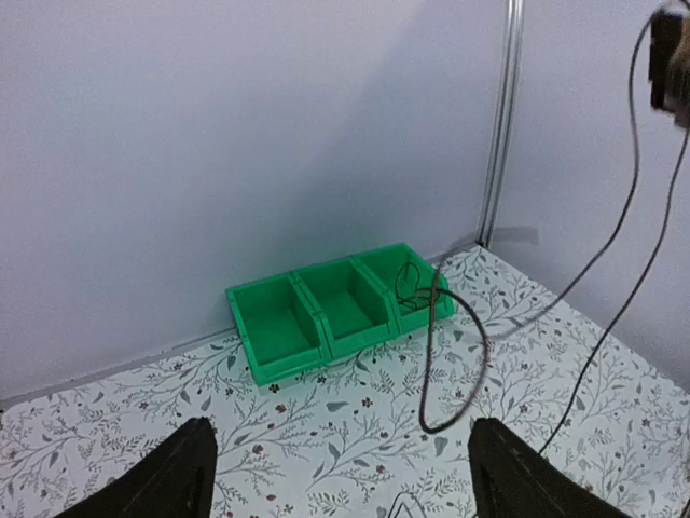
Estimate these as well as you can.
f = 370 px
[request] Not the pixel distance, the real one: how far is the point at (137, 92) from the point at (442, 427), in centimetres?
[reply] 62.0 cm
[request] The point at (137, 92) vs the point at (234, 254): is the first one nearer the camera? Write 1 for yes and 0 for no.
[reply] 1
[request] Pick the farther one: the point at (251, 178) or the point at (220, 58).
[reply] The point at (251, 178)
[request] distance camera the point at (442, 427)
Measure in centimetres.
[reply] 46.8 cm
[request] Where along the depth axis is the point at (357, 287), counting from the camera, in centimetres?
[reply] 67.6 cm
[request] How far from the camera would you say the point at (618, 431) is, in centimetres?
[reply] 41.8 cm
[request] How much is the distance from the point at (357, 287) to the point at (220, 58), in centimetres?
[reply] 45.1 cm
